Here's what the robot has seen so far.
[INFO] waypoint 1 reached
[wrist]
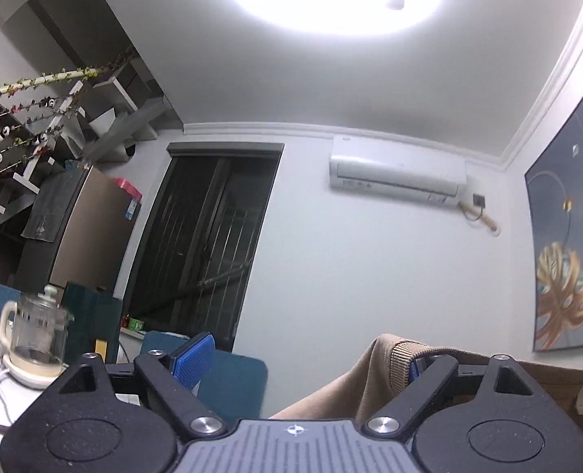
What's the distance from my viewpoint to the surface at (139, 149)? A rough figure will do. 2.4 m
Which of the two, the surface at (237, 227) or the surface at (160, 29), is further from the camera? the surface at (237, 227)
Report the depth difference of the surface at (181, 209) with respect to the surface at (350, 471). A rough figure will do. 2.1 m
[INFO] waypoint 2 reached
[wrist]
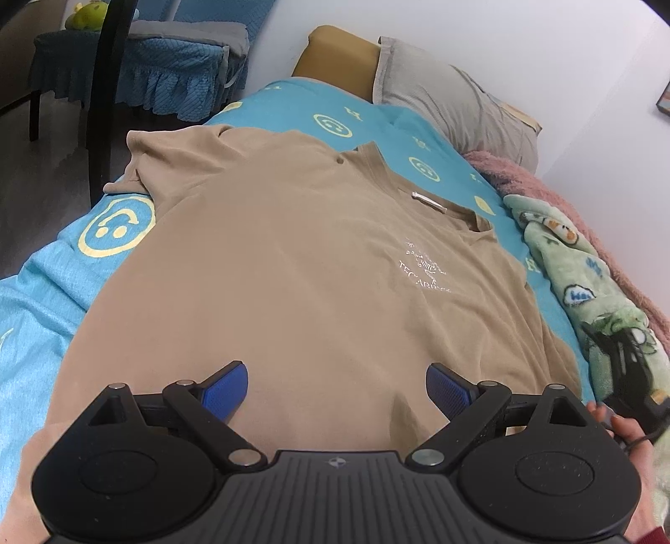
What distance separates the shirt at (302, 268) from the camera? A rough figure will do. 0.2 m
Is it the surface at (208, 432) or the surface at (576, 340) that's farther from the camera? the surface at (576, 340)
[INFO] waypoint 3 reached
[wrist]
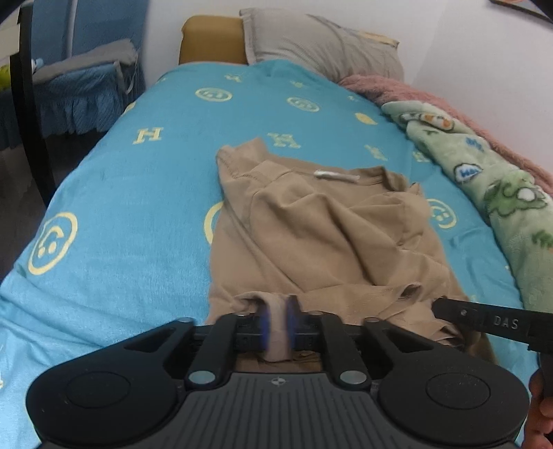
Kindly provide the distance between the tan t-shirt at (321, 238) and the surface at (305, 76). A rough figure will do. 0.7 m
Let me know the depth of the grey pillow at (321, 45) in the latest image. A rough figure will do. 0.7 m
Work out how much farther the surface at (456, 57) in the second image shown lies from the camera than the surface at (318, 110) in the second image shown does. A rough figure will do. 0.3 m
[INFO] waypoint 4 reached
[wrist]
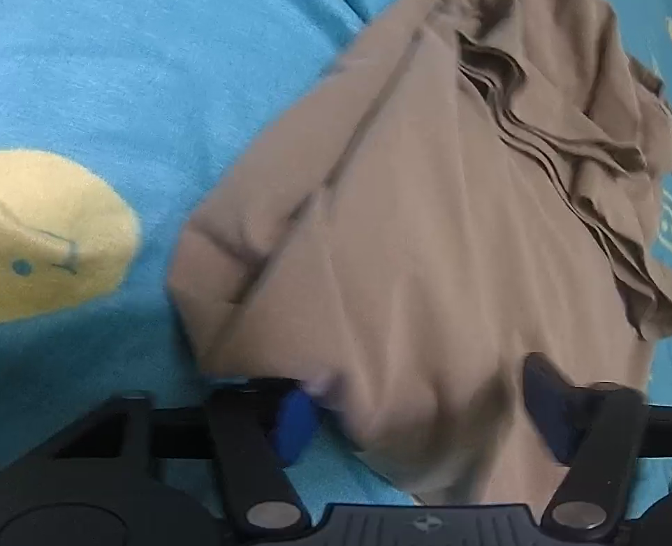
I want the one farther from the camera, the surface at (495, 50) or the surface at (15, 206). the surface at (495, 50)
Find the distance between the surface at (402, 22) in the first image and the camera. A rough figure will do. 1.1 m
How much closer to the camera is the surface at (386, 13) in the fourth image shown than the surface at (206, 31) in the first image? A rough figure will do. 1.2 m
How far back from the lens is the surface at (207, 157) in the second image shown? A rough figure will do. 0.3 m
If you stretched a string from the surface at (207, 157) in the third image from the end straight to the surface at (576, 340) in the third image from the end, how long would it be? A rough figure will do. 0.7 m
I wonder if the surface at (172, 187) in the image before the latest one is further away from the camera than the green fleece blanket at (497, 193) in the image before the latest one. nope
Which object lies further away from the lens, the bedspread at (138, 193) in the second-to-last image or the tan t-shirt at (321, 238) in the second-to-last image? the bedspread
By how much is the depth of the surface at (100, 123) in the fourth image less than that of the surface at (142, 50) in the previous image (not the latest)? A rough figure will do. 0.6 m
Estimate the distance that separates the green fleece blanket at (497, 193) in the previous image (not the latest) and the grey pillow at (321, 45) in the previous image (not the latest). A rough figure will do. 0.8 m
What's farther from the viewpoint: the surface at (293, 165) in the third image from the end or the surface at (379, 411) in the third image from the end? the surface at (293, 165) in the third image from the end
